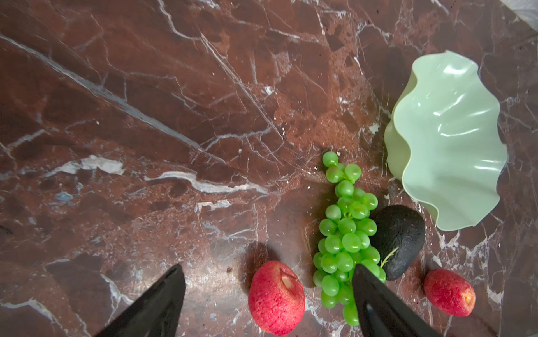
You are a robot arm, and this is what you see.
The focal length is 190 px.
If the avocado were moved halfway toward the red apple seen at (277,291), would it then be right of the red apple in the camera's view? Format: JSON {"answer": "yes"}
If a vertical crop line were drawn between the red apple and the avocado, which side, right or left, should you keep to retain the avocado? Format: JSON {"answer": "right"}
To move the bowl seen at (447,156) farther from the frame's centre, would a right or left pan of the camera help? Format: JSON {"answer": "left"}
In pixel coordinates where y counts downward from the top row, which of the avocado or the red apple has the smaller y value? Format: JSON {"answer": "the avocado"}
